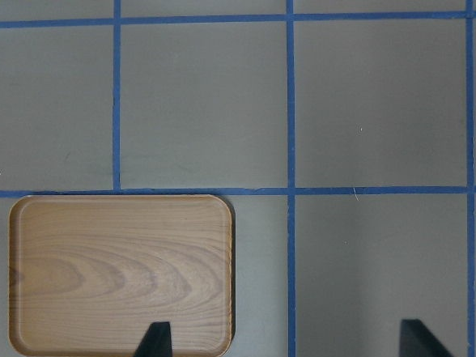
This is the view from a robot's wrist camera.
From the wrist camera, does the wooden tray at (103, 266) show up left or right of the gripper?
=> Left
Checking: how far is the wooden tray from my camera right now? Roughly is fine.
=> 52 cm
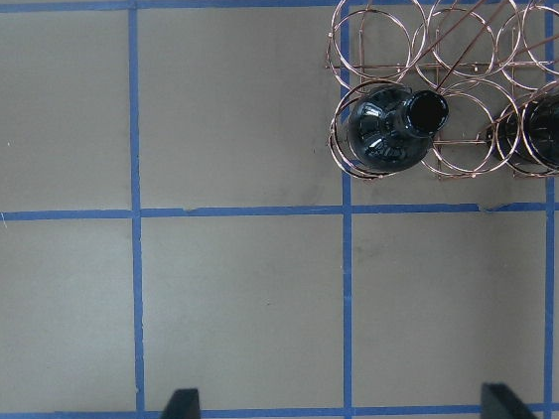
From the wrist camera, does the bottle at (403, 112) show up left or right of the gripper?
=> Right
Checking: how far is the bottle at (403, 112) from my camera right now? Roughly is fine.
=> 28 cm
